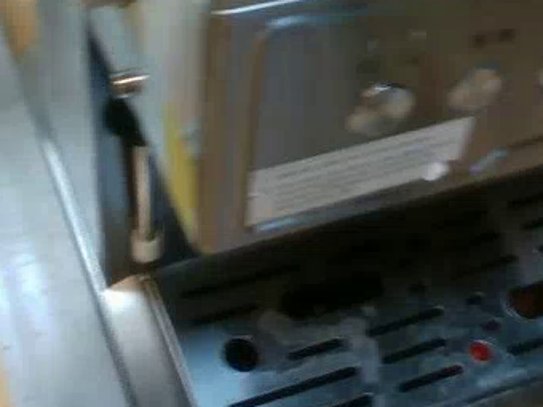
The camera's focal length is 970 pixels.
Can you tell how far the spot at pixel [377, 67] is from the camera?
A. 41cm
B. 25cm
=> B
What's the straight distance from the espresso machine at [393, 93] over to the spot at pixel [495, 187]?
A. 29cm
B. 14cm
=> A
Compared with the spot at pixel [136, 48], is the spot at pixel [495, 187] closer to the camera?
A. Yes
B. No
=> B
